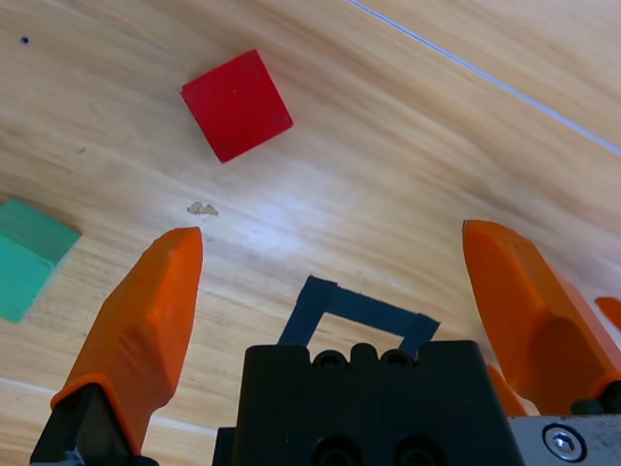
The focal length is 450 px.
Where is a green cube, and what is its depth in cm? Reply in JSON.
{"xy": [5, 258], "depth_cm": 21.0}
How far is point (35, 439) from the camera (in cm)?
28.7
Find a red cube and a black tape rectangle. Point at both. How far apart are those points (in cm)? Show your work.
Red cube: pixel (235, 104), depth ≈ 20.8 cm
Black tape rectangle: pixel (359, 310), depth ≈ 29.8 cm
Difference in the image plane ≈ 13.4 cm
Depth difference = 29.8 − 20.8 = 9.0 cm
Distance = √(difference in the image plane² + depth difference²) = √(13.4² + 9.0²) = 16.1 cm
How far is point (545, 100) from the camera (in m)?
0.275
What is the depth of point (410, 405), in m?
0.070
